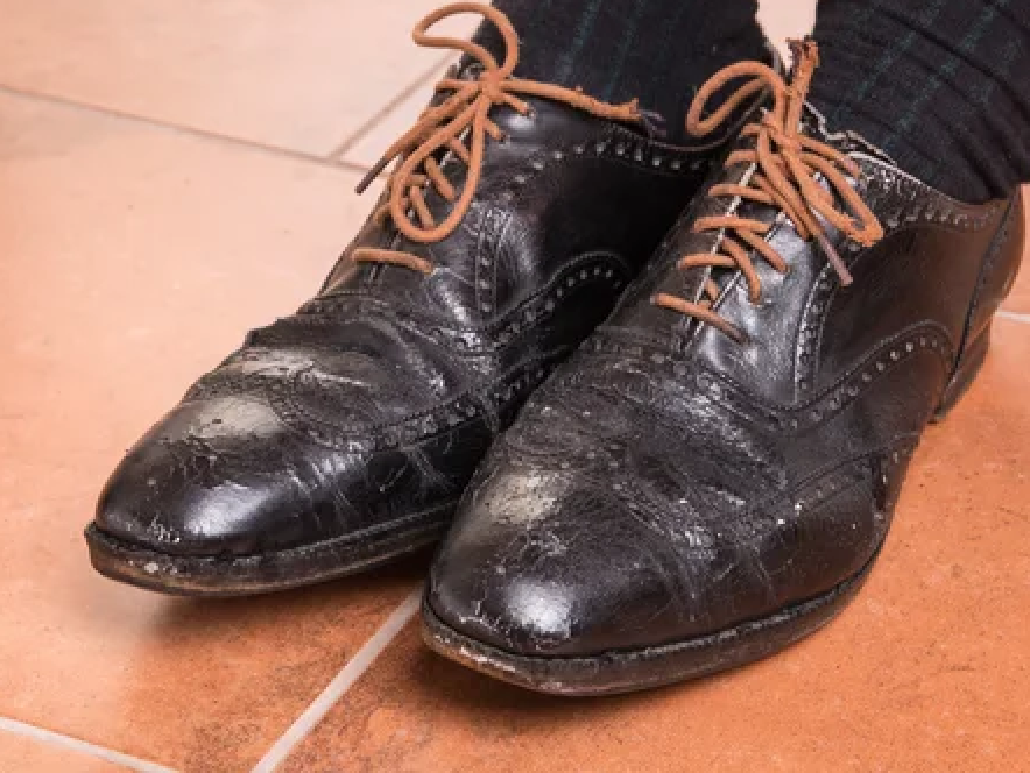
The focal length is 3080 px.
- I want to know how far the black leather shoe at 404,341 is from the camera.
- Around 1039mm
